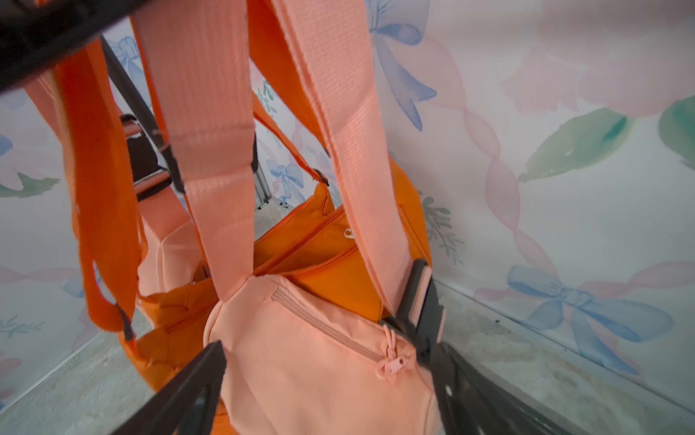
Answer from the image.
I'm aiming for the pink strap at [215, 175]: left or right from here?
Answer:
Left
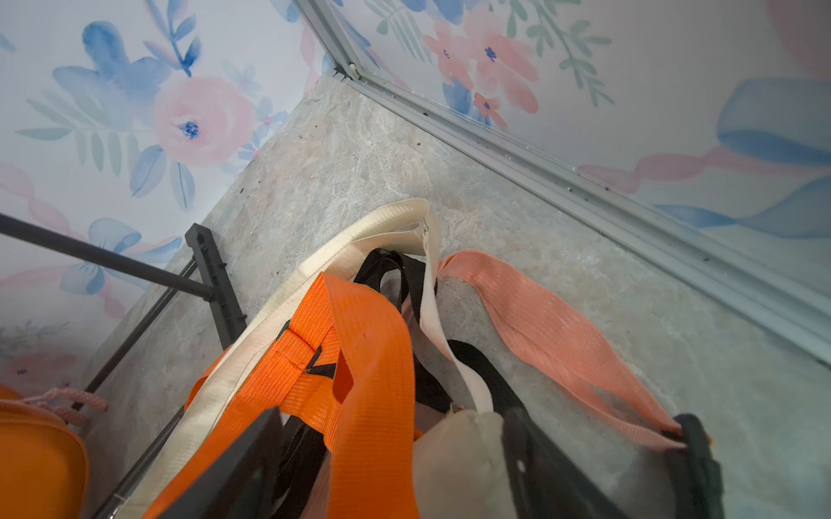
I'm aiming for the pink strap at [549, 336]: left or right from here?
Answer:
Right
